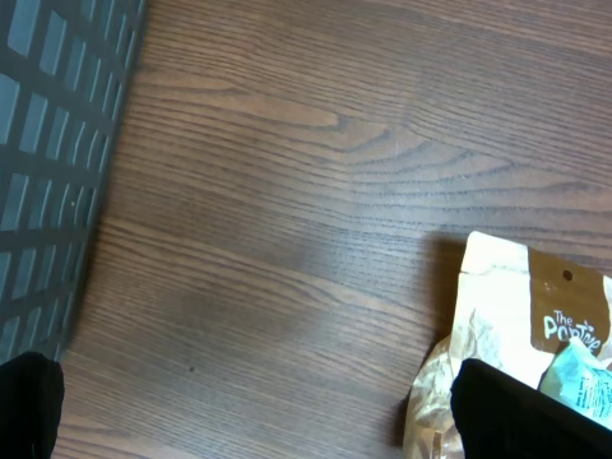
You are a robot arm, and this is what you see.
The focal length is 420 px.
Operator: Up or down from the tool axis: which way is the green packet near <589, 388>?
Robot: down
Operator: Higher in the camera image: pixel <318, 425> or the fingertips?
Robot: the fingertips
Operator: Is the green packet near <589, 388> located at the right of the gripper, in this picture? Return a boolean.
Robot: true
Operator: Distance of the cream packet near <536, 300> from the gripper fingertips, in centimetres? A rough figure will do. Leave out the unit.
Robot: 24
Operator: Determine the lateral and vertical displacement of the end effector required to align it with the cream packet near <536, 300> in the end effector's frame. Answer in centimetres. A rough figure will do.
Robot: right by 18 / down by 8
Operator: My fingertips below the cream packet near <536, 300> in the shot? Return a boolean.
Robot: true
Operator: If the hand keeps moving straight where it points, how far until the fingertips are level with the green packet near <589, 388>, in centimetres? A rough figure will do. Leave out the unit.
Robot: 10
